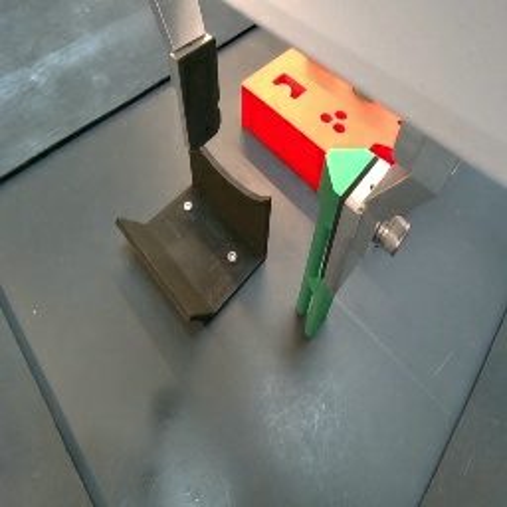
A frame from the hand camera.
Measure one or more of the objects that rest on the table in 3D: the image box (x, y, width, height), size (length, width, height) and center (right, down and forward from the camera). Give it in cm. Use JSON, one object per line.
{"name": "black plastic holder", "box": [117, 149, 154, 174], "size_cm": [11.6, 10.4, 6.1], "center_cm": [-6.2, -1.5, 31.6]}

